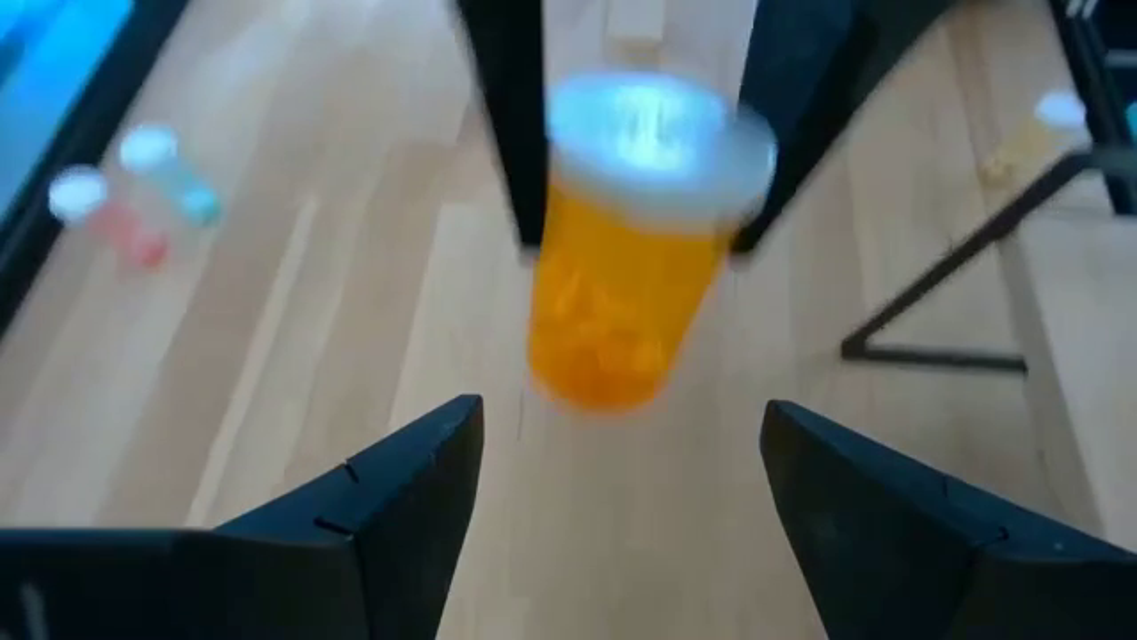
Looking at this image, is the orange bottle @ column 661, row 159 placed to the right or the left of the white cap @ column 77, row 194?
=> right
does moving the orange bottle to the white cap @ column 77, row 194 mean bringing it closer to the camera or farther from the camera?
=> farther
Quick check: is the orange bottle narrow enough for fingers that open to 0.62 inches?
=> no
